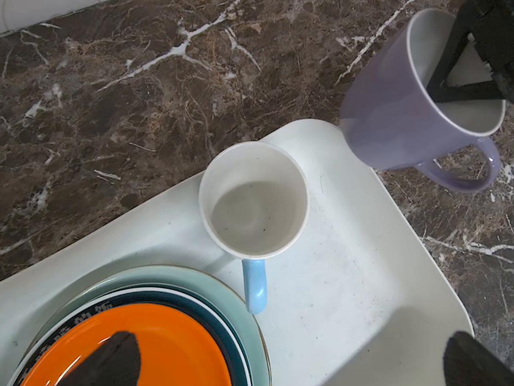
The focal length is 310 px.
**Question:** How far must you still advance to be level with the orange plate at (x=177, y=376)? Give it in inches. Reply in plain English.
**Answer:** To be level with the orange plate at (x=177, y=376), the gripper must still advance 4 inches.

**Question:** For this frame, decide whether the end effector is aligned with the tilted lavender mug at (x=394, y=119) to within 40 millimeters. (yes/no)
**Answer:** no

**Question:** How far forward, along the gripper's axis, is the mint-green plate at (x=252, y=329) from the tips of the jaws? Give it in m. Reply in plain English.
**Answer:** In the gripper's forward direction, the gap from the tips to the mint-green plate at (x=252, y=329) measures 0.13 meters.

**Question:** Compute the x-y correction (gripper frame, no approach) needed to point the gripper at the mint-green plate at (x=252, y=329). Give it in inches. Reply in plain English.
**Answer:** Aligning the claw with the mint-green plate at (x=252, y=329) in the end effector's frame takes 1 inch left and 6 inches down.

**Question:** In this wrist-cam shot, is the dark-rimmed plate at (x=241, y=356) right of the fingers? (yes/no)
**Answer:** no

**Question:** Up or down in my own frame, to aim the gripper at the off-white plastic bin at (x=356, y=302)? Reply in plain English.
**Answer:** In the gripper frame, pointing straight at the off-white plastic bin at (x=356, y=302) requires the gripper to move down.

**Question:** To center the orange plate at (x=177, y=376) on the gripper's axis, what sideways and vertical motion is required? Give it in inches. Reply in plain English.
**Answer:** Aligning the claw with the orange plate at (x=177, y=376) in the gripper's frame takes 3 inches left and 6 inches down.

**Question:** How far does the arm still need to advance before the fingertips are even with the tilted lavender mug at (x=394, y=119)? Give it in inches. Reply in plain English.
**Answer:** The fingertips would draw level with the tilted lavender mug at (x=394, y=119) after a forward move of 6 inches.

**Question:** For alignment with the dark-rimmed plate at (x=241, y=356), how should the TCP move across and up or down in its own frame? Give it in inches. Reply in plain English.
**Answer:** The alignment correction needed for the dark-rimmed plate at (x=241, y=356) in gripper coordinates is 2 inches left and 6 inches down.

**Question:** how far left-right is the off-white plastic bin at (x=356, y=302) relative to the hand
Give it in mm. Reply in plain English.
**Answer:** The lateral offset of the off-white plastic bin at (x=356, y=302) from the gripper fingertips is 71 millimeters right.

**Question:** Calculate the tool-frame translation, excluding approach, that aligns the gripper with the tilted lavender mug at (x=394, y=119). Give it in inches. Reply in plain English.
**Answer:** The alignment correction needed for the tilted lavender mug at (x=394, y=119) in the gripper's frame is 3 inches right and 1 inch up.

